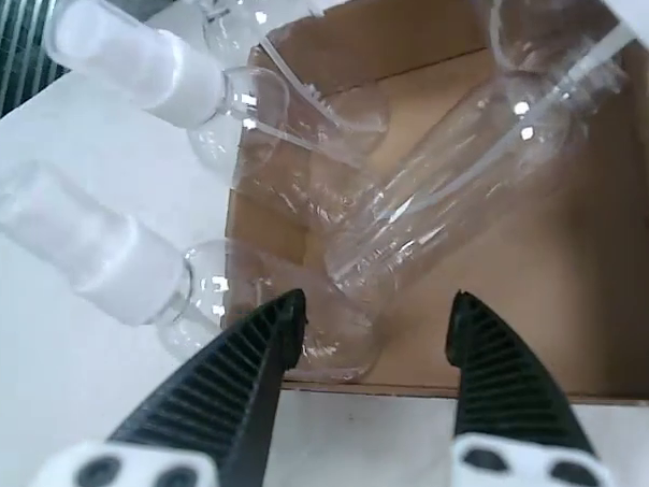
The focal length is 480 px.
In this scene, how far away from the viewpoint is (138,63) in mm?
126

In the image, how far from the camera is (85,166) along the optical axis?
39.9 cm

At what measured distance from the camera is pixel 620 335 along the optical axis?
0.539ft

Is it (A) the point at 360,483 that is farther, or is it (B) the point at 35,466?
(B) the point at 35,466

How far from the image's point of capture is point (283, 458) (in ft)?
0.731

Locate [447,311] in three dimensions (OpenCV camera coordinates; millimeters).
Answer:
(51, 28, 201)

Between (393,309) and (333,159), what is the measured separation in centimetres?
7.7

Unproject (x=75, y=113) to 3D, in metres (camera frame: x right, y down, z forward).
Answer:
(-0.218, -0.114, 0.433)

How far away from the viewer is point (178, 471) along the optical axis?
74 mm

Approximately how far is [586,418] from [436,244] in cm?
8.3

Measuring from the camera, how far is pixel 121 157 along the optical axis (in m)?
0.372

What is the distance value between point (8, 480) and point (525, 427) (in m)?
0.371

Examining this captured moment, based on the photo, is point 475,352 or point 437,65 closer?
point 475,352

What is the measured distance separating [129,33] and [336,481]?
0.598 ft

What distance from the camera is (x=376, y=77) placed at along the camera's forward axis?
25.7cm

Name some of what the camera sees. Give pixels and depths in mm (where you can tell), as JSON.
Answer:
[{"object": "capped bottle", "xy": [457, 181]}, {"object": "box", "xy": [586, 311], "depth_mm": 173}]

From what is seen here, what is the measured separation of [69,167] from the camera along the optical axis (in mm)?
413

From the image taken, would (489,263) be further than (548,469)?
Yes
